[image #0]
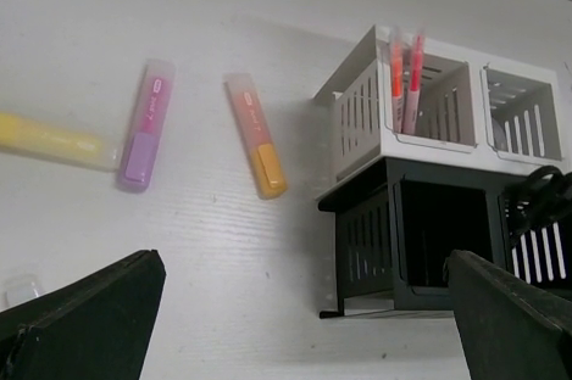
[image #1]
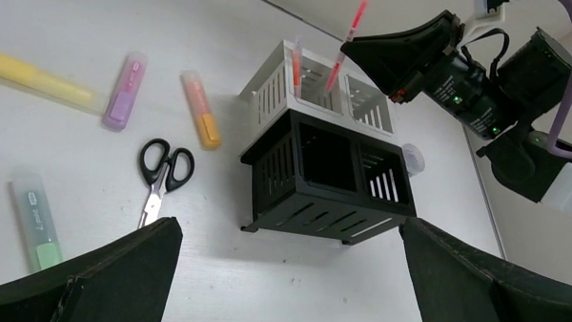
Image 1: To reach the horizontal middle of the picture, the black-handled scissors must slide right.
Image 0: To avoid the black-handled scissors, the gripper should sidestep left.
